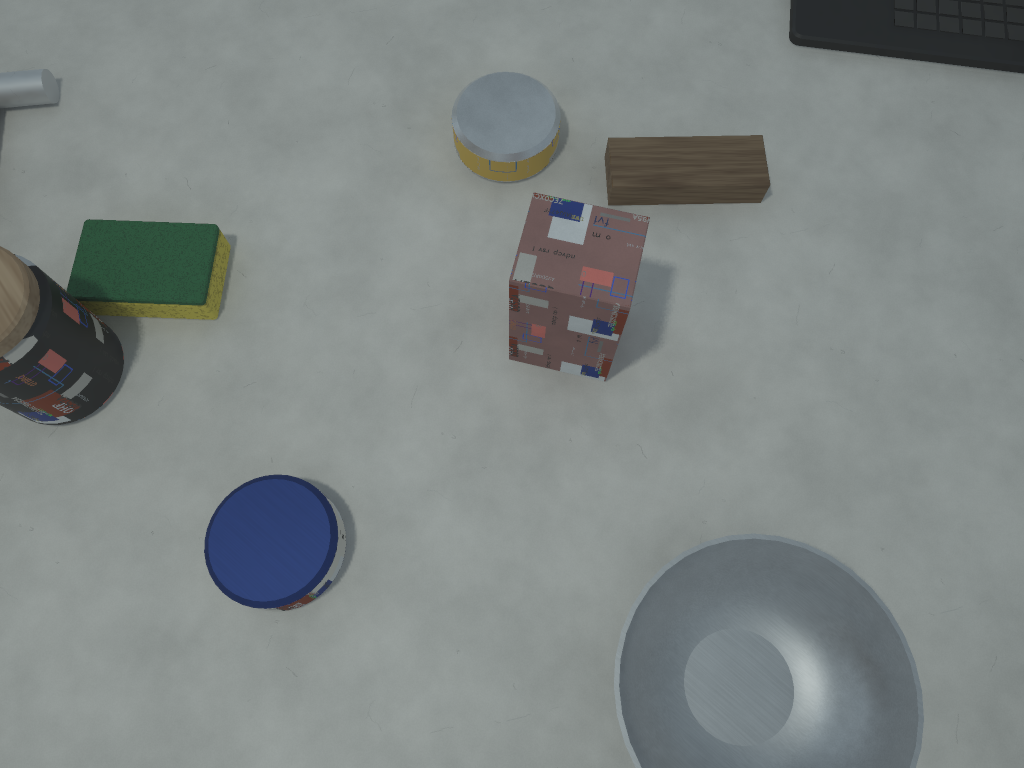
Query: Which is farther from the spot the photo was taken from, the bowl at (765, 664) or the block at (686, 170)?
Result: the block
Query: Range to pixel (593, 211)? (Unit: millimeters)
Result: 473 millimeters
Query: Is the sponge at (150, 269) more remote from the camera than the box at (573, 285)? Answer yes or no.
Result: yes
Query: Is pixel (913, 589) in excess of 1000 millimeters from the lens? Answer yes or no.
Result: no
Query: What is the Euclidean distance between pixel (913, 589) and the box at (573, 285)? (Unit: millimeters)
Result: 309 millimeters
Query: Report the point-to-point distance between pixel (674, 194) and the sponge at (150, 269). (Unit: millimeters)
Result: 394 millimeters
Query: i need the depth for pixel (103, 532)
(Unit: millimeters)
Result: 533 millimeters
